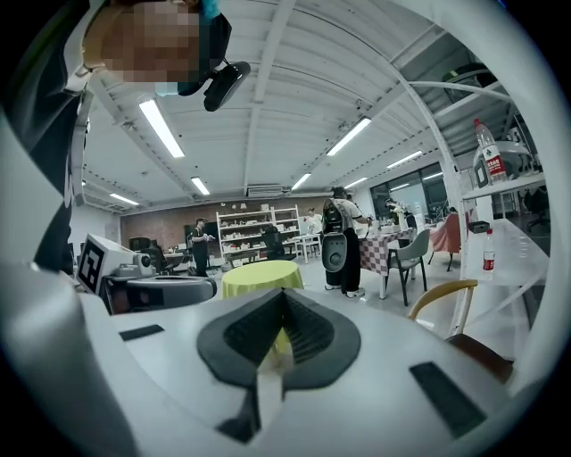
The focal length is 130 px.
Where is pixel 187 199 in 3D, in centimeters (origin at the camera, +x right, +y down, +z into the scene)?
(-368.0, -89.4, 435.4)

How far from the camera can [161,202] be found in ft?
13.15

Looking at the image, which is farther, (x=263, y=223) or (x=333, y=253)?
(x=263, y=223)

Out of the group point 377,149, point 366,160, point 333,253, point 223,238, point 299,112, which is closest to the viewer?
point 333,253

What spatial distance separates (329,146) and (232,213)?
3838 millimetres

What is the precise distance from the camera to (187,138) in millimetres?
1881

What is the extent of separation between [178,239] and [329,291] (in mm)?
5123

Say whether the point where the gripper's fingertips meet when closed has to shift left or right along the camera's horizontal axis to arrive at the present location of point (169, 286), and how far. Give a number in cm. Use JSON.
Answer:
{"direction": "left", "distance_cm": 11.0}

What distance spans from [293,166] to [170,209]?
4739 millimetres

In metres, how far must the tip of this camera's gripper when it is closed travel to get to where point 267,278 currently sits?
0.79

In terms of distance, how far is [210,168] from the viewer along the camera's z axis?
3.02m

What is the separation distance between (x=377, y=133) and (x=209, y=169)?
4.20 meters

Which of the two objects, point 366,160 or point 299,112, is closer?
point 299,112

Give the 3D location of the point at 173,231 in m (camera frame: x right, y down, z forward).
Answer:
(-4.148, 0.310, 4.111)

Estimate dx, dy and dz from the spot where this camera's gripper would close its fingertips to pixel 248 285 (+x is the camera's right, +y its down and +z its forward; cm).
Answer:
(-22.1, 32.5, 65.4)

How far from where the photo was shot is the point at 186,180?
328.8 centimetres

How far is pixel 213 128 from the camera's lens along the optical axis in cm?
186.9

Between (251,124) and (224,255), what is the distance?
159.15 inches

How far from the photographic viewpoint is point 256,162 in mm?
3241

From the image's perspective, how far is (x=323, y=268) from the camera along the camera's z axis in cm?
300.8

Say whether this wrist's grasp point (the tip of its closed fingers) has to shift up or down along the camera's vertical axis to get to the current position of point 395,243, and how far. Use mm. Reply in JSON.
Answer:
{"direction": "down", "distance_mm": 214}

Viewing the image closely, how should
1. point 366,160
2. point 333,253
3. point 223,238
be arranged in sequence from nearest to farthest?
1. point 333,253
2. point 366,160
3. point 223,238

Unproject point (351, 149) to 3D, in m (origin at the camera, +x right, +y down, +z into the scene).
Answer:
(1.751, -1.954, 3.084)

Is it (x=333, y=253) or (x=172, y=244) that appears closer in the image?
(x=333, y=253)

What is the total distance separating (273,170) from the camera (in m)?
3.88

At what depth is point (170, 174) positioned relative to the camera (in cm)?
262.1

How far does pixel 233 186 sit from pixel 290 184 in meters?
2.06
